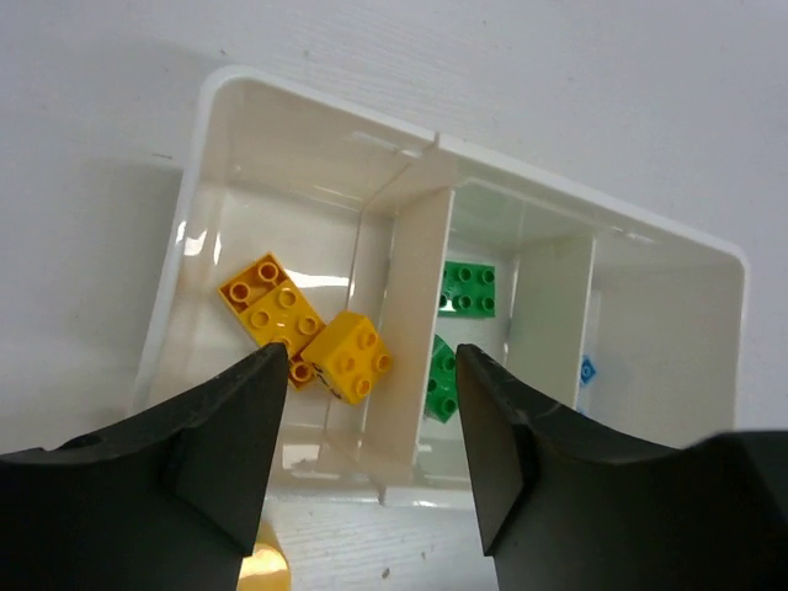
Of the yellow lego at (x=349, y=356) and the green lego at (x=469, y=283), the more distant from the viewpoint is the green lego.
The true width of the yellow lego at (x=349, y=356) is 0.03 metres.
